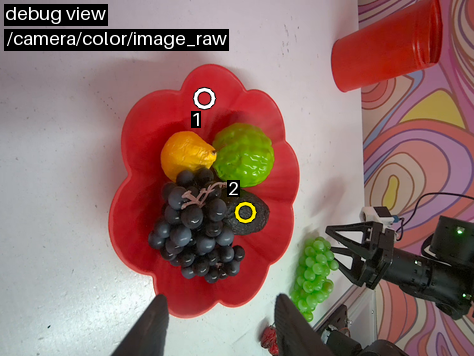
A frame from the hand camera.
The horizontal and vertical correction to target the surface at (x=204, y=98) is 1 cm left and 6 cm up.
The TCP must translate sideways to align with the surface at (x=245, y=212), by 3 cm right.
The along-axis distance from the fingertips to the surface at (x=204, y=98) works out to 19 cm.
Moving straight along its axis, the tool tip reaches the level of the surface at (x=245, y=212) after 14 cm.
